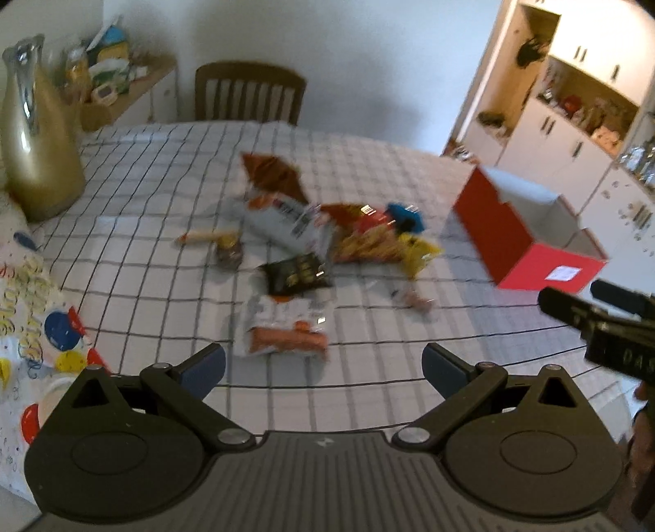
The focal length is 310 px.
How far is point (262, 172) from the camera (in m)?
0.40
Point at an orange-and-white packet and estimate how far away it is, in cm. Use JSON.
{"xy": [287, 332], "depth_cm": 28.7}
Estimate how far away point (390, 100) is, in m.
1.19
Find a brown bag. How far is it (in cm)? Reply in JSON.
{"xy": [272, 172], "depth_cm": 40.0}
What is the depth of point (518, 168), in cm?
214.7
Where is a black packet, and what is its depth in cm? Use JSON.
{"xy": [297, 276], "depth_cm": 33.8}
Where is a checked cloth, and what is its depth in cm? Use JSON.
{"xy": [164, 172], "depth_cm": 45.7}
